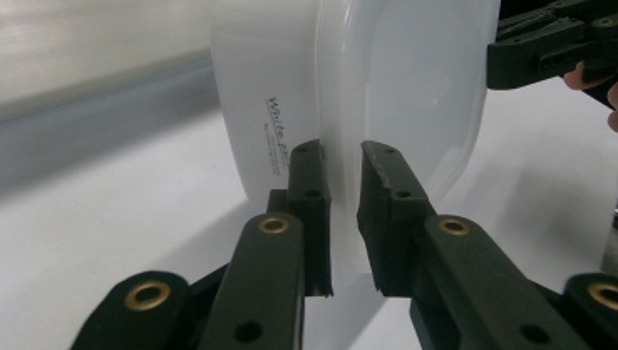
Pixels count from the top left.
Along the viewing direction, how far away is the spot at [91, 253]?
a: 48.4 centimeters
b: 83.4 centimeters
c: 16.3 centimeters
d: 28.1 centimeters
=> c
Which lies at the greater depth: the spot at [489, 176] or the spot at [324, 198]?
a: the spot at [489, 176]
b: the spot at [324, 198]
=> a
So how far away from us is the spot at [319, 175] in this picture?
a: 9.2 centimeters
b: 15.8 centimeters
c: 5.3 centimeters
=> a
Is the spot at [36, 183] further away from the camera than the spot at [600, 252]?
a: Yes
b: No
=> b
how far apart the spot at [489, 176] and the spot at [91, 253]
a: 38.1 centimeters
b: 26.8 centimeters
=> b
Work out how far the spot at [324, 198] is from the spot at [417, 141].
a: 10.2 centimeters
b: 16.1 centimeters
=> a
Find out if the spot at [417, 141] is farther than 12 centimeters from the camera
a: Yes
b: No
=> a
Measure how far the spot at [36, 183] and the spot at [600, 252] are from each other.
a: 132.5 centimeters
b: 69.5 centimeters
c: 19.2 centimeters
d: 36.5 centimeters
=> d
